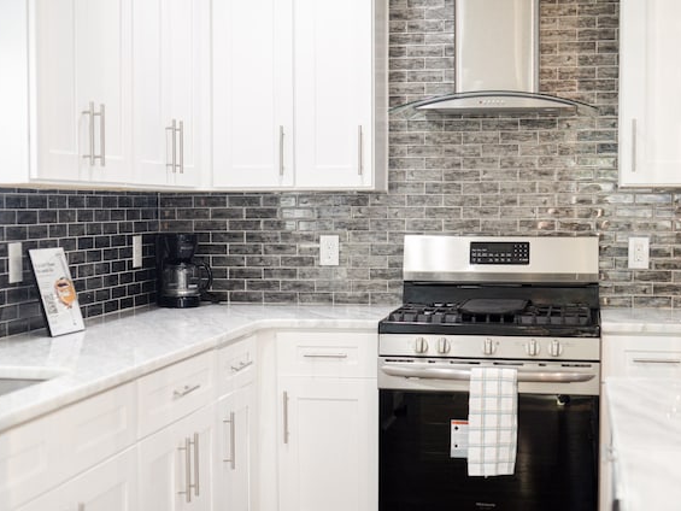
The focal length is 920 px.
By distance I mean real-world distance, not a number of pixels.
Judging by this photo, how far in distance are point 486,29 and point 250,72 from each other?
0.97 metres

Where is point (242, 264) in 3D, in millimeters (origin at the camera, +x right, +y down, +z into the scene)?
(-443, 41, 4203)

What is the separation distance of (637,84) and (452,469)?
5.38 feet

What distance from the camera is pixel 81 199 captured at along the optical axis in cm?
349

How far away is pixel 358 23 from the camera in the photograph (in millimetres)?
3703

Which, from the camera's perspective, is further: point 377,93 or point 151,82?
point 377,93

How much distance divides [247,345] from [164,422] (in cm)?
80

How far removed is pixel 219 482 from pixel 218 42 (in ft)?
5.81

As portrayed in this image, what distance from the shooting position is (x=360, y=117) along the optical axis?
3.72 m

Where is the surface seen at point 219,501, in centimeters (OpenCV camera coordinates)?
(-41, 84, 314)

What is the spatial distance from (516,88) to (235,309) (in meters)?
1.49

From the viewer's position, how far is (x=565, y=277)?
3906 mm

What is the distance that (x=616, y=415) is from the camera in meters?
1.89

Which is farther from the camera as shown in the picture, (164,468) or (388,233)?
(388,233)

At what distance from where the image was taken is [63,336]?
9.98ft

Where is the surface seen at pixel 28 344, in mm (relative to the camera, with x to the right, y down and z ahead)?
(-968, 275, 2876)

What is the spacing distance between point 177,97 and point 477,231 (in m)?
1.41

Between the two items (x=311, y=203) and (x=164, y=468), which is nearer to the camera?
(x=164, y=468)

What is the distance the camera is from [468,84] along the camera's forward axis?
372cm

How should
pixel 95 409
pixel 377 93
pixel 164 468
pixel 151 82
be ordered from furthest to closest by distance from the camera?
pixel 377 93 → pixel 151 82 → pixel 164 468 → pixel 95 409

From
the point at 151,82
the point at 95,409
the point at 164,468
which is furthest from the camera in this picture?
the point at 151,82

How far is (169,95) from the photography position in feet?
11.2

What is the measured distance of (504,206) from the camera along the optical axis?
399 centimetres
